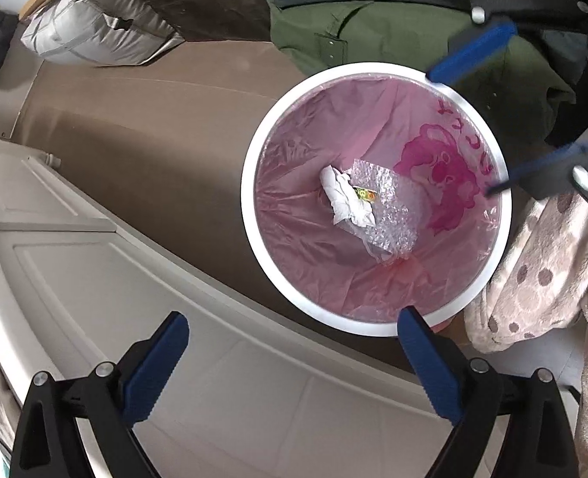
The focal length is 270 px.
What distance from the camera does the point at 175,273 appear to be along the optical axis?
38.2 cm

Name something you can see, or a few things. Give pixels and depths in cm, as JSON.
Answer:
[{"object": "bin", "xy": [254, 228], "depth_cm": 23.4}]

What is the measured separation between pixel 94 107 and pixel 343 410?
43.63 inches

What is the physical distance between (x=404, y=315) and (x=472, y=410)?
0.058 metres

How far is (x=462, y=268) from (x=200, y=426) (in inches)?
10.30

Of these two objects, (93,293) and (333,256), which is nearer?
(93,293)

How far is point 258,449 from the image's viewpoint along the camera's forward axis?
0.139 meters

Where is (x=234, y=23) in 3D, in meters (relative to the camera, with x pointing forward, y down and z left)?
(0.455, -0.501, 0.138)

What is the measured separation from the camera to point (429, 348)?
0.263ft

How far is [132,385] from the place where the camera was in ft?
0.198

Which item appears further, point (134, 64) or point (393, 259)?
point (134, 64)

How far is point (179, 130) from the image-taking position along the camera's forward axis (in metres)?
0.574

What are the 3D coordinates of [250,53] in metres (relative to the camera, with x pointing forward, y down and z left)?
(0.539, -0.463, 0.108)

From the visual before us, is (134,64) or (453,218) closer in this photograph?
(453,218)

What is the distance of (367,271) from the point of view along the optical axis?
0.352 metres

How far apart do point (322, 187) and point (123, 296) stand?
1.118 feet

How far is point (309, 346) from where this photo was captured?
0.337 m

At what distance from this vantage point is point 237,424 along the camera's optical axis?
0.516 ft
